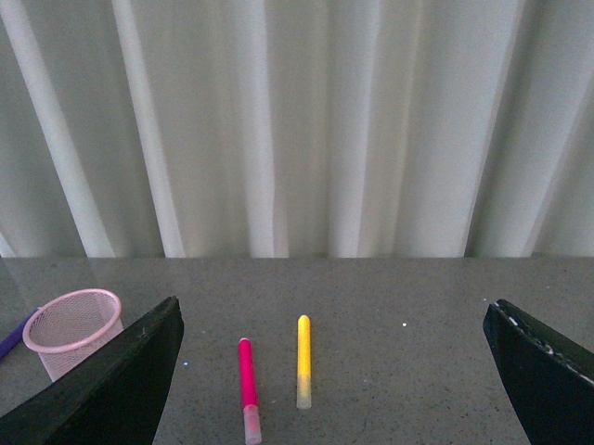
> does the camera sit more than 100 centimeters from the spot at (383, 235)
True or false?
False
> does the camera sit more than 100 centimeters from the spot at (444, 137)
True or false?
False
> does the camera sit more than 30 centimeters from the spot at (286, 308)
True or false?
True
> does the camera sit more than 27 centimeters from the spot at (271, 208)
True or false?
True
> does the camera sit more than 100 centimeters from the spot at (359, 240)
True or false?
False
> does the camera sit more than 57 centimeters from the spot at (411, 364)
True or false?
False
